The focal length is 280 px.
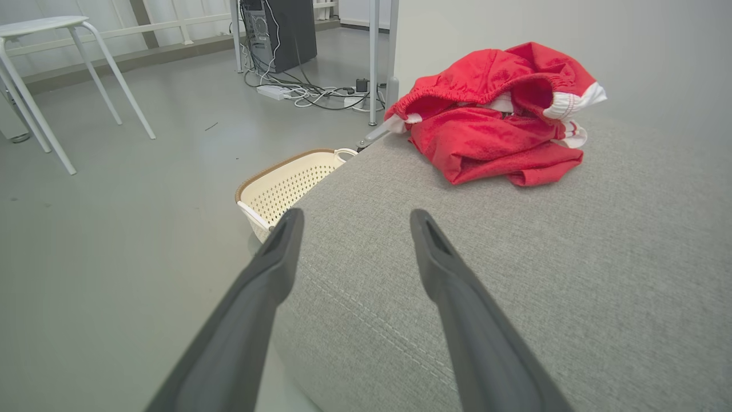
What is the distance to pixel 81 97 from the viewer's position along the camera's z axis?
5.770 ft

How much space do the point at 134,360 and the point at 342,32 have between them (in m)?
3.04

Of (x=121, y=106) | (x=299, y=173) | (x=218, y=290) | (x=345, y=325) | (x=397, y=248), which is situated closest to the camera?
(x=345, y=325)

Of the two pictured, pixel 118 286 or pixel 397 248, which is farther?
pixel 118 286

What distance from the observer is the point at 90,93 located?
1794mm

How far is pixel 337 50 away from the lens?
2.26 metres

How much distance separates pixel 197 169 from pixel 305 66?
123.6cm

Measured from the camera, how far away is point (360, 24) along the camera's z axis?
2953 millimetres

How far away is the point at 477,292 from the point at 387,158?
279 mm

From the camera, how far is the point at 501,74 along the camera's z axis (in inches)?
11.01

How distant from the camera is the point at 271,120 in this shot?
131.9 centimetres

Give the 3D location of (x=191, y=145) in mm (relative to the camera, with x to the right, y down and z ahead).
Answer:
(-736, -224, 1173)

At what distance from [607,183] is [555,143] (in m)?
0.06

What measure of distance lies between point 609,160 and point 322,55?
220.9 cm

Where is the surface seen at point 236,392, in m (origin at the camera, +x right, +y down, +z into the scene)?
(-0.026, 0.039, 0.055)

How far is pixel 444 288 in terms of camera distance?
73 mm

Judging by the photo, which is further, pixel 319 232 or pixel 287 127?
pixel 287 127

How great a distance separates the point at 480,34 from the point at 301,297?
817mm

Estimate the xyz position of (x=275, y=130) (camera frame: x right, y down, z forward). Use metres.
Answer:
(-0.396, -0.298, 1.234)

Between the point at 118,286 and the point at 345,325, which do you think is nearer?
the point at 345,325

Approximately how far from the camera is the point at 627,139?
338 mm

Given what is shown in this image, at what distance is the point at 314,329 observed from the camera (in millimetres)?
226

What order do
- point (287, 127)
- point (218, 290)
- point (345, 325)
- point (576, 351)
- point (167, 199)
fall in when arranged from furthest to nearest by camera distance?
point (287, 127) → point (167, 199) → point (218, 290) → point (345, 325) → point (576, 351)
